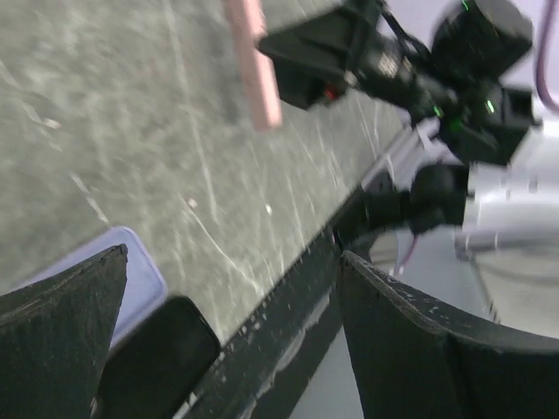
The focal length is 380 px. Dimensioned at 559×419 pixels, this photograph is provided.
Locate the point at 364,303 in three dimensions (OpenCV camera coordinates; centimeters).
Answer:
(2.5, 2.8, 11.6)

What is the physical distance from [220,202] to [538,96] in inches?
13.34

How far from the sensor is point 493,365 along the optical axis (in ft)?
0.190

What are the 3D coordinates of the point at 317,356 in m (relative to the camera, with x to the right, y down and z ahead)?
(0.045, 0.178, 0.460)

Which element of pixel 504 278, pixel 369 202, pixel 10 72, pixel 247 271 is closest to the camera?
pixel 10 72

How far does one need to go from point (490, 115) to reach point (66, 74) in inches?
15.16

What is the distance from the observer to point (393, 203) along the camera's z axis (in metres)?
0.547

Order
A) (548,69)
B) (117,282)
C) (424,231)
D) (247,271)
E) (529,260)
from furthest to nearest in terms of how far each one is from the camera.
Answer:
(529,260), (548,69), (424,231), (247,271), (117,282)

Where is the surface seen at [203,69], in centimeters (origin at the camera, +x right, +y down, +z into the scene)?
(-8.5, -15.4, 40.9)

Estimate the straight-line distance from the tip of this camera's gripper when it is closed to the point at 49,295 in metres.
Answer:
0.071

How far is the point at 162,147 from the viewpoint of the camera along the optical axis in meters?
0.356

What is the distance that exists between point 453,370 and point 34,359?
0.087 m

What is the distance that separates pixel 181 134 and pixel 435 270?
0.583 m

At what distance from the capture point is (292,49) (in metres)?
0.322

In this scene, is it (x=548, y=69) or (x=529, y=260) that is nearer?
(x=548, y=69)

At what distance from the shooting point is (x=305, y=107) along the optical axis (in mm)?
412

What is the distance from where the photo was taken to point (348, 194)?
0.578 m

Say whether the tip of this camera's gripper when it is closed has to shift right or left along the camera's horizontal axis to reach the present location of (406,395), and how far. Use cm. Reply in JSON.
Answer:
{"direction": "right", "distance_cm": 4.8}

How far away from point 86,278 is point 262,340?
32.4cm

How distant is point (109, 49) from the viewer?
33.1 cm

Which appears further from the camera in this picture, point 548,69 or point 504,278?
point 504,278

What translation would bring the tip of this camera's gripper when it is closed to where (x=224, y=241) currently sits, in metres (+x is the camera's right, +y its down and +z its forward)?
(-0.038, 0.015, 0.245)

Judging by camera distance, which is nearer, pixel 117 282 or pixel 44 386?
pixel 44 386

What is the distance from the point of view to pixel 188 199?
36.7 centimetres

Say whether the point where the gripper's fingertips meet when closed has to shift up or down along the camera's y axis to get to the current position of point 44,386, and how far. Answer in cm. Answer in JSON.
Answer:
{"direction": "down", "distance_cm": 2.4}

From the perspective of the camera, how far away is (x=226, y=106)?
1.397 feet

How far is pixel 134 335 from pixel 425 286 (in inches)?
22.19
